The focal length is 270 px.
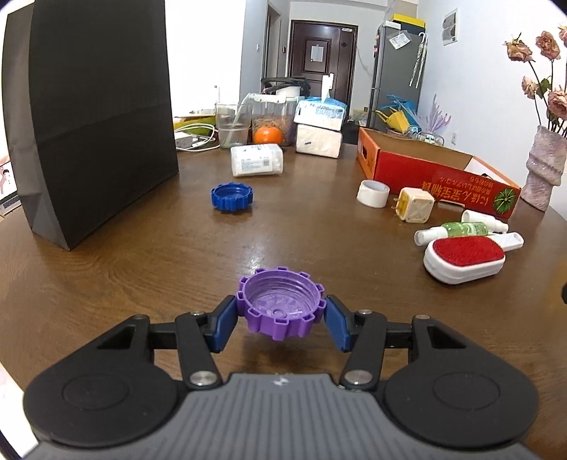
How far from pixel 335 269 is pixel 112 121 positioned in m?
0.319

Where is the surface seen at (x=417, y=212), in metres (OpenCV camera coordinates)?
(0.185, -0.032, 0.329)

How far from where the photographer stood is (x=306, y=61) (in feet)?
12.977

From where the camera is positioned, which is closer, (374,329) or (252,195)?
(374,329)

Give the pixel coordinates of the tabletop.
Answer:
(248, 248)

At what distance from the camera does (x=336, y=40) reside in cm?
362.6

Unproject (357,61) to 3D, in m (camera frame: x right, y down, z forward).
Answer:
(1.305, -3.048, 3.756)

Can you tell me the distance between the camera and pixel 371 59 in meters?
3.659

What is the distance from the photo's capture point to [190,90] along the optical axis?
8.370 ft

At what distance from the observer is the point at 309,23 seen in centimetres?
352.6

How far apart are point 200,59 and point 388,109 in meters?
2.145

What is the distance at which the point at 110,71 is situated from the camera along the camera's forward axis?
0.750 feet

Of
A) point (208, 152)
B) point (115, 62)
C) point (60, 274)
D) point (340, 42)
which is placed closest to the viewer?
point (60, 274)

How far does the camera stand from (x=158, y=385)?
5.2 centimetres

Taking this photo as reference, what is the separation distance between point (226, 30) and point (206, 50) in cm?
31.9

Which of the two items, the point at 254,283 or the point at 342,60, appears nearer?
the point at 254,283

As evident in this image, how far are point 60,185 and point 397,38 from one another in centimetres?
330.5

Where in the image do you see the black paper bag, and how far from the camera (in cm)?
(99,117), 23.9 cm

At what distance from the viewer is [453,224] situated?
28.4 centimetres

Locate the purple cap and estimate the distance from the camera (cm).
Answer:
(280, 307), 15.3 cm
